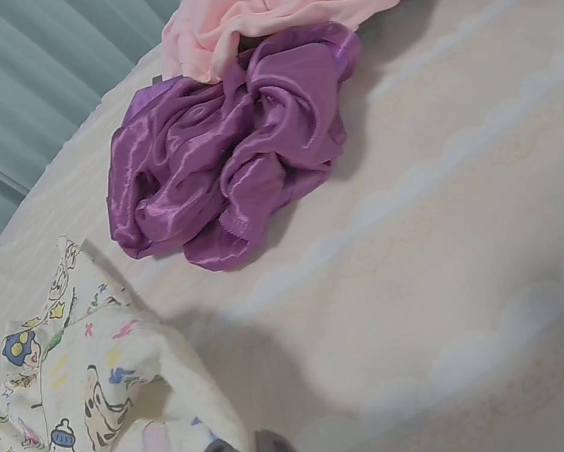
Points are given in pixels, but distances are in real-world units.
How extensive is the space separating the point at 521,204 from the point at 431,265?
46 millimetres

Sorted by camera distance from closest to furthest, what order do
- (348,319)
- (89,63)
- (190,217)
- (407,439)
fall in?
(407,439)
(348,319)
(190,217)
(89,63)

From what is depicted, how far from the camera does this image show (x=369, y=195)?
15.5 cm

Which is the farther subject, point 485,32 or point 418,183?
point 485,32

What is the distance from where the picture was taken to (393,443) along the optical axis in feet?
0.29

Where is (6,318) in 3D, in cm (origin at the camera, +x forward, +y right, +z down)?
(39.4, -47.3, 14.5)

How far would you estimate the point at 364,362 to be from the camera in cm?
11.1

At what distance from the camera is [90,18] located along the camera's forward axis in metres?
0.99

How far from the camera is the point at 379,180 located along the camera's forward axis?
0.16 meters

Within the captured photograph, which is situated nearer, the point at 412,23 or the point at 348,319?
the point at 348,319

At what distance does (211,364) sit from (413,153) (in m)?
0.15

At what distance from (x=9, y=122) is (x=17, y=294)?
1.13m

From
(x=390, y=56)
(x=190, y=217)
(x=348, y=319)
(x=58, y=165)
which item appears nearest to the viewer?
(x=348, y=319)

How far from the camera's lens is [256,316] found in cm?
14.6

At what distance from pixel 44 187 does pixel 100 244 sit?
2.359 ft

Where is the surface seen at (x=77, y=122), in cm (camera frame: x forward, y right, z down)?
(118.4, -88.2, -48.9)

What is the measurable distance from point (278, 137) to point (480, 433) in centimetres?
13.3

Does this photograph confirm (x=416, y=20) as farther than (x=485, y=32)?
Yes

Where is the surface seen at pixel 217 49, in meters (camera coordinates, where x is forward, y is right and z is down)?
(0.184, -0.038, -0.112)

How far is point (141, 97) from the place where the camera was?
0.705 feet

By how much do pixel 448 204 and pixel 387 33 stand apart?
17.7 centimetres

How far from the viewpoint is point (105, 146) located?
1.694 feet

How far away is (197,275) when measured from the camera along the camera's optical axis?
186 millimetres
